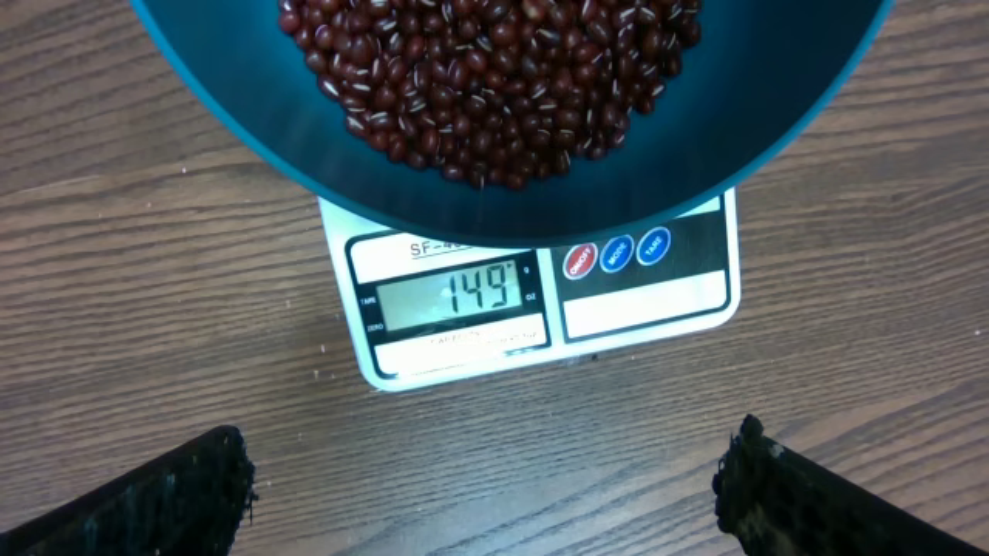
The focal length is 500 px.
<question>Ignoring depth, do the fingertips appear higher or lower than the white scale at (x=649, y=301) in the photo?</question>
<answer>Lower.</answer>
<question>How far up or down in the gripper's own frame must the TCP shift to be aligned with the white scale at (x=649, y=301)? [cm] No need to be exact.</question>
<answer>2 cm down.</answer>
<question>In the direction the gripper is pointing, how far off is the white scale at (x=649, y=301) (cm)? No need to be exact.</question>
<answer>10 cm.</answer>
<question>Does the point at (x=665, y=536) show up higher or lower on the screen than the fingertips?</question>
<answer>Lower.</answer>
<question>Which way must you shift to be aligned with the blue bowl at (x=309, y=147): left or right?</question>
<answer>Left.</answer>
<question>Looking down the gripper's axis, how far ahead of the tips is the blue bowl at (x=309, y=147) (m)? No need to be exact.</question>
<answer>0.05 m.</answer>
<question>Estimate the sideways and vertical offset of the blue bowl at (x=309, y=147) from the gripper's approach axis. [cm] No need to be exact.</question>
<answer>4 cm to the left, 5 cm up.</answer>
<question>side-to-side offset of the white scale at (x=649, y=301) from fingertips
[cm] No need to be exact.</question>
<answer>6 cm to the right.</answer>
